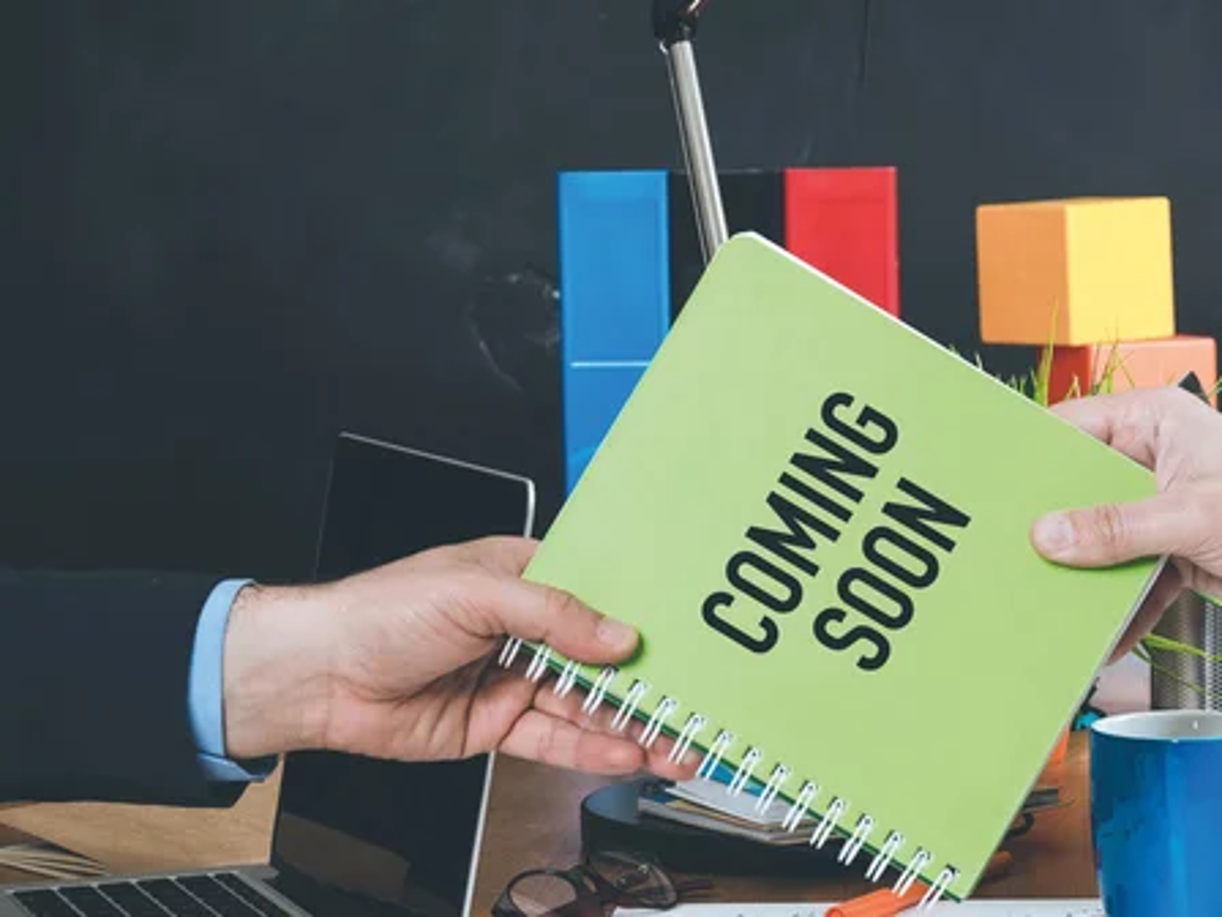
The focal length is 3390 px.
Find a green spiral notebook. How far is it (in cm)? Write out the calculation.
Position in the image: (841, 569)
Opposite edges: (677, 317), (1010, 820)
Size in pixels = sqrt((1010 - 677)**2 + (820 - 317)**2) = 603 px
True size ~ 21.7 cm
Distance = focal length * true size / size in pixels = 3390 * 21.7 / 603 = 122.0 cm
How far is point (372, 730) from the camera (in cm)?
139.5
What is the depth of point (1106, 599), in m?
1.22
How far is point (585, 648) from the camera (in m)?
1.22
